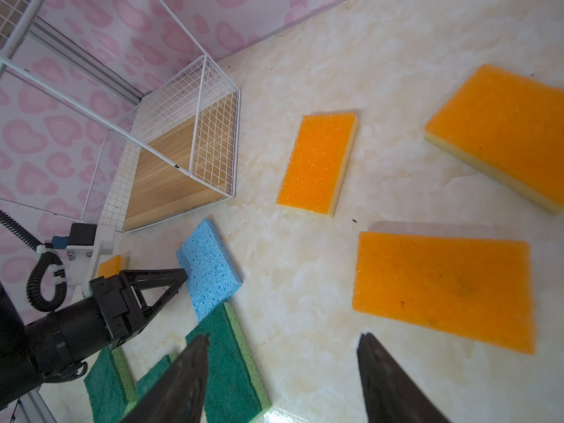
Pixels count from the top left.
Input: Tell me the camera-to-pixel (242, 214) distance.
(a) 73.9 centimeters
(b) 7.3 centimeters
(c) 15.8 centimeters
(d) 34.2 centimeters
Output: d
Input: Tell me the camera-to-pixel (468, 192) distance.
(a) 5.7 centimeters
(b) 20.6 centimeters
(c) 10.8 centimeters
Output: b
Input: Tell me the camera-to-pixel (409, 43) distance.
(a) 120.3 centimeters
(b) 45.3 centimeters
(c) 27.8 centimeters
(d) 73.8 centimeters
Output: c
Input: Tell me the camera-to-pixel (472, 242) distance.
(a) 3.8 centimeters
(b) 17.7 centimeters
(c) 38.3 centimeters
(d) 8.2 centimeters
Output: b
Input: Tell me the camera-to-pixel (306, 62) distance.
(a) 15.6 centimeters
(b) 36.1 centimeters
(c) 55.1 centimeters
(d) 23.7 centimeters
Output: b
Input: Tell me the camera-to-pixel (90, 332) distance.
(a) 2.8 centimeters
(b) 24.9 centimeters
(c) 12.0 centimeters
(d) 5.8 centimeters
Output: b
